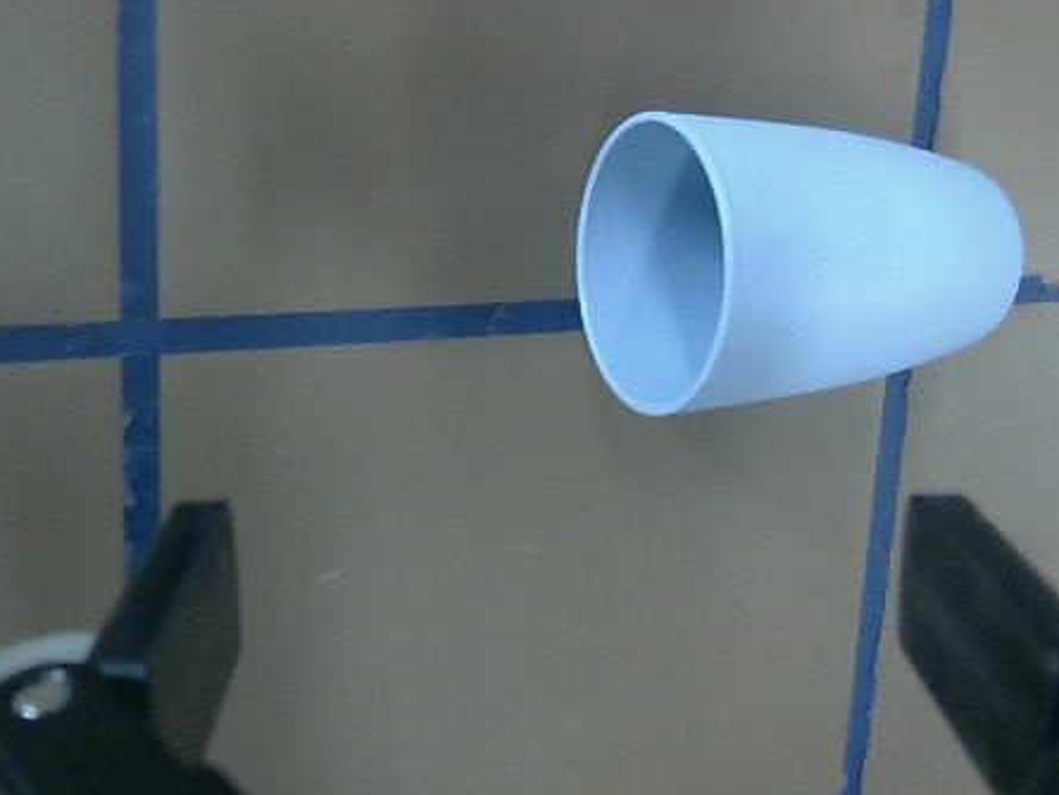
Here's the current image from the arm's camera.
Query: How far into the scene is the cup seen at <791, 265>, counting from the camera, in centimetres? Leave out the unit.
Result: 25.6
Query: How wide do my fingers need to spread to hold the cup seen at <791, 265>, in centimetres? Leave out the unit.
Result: 6.8
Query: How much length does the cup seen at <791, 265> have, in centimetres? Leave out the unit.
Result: 11.9
